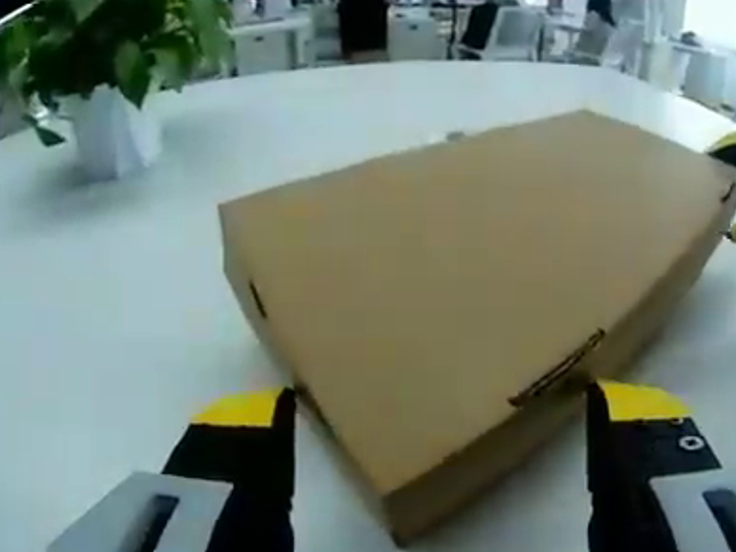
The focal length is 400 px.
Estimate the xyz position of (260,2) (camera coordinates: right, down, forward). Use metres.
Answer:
(-1.669, -3.623, 4.468)

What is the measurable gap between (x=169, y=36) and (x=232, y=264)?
402 millimetres

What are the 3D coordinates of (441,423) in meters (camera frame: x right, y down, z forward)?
(0.016, 0.035, 0.089)

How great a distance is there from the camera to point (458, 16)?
105.40 inches

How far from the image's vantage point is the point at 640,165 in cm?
18.4

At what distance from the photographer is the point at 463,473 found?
0.095 meters

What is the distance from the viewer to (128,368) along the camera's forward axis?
0.729 ft

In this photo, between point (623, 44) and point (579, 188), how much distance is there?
3.426 meters

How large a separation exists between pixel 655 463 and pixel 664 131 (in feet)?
2.149

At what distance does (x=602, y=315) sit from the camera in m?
0.107

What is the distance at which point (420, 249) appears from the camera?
0.455ft

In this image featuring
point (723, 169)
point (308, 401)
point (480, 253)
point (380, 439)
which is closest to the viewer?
point (380, 439)

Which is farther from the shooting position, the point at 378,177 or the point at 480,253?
the point at 378,177

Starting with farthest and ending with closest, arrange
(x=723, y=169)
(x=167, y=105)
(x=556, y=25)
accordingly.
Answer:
(x=556, y=25) → (x=167, y=105) → (x=723, y=169)

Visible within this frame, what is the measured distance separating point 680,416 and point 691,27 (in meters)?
5.728

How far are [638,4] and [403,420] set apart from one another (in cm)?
378.8

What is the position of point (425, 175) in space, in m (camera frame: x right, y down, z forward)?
(0.026, -0.046, 0.180)

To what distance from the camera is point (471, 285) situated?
0.124m

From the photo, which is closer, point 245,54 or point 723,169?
point 723,169

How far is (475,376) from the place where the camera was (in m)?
0.098

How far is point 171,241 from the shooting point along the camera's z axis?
332 mm

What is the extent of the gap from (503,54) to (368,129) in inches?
89.19

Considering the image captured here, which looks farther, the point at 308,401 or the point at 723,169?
the point at 723,169
